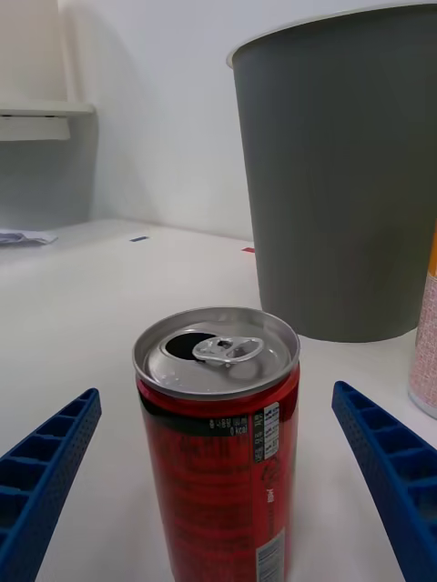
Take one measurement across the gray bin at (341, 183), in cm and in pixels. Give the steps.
Real size ≈ 22.7 cm
Edge pixels: (331, 14), (331, 341)
Size in pixels = 341 - 14 = 327 px
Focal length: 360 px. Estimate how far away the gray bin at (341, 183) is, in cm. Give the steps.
Distance = focal length * real size / size in pixels = 360 * 22.7 / 327 = 25.0 cm
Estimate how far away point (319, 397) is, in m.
0.239
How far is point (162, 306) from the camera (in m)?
0.393
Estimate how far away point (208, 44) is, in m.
0.567
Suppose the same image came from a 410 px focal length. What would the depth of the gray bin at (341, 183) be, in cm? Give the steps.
Distance = focal length * real size / size in pixels = 410 * 22.7 / 327 = 28.5 cm
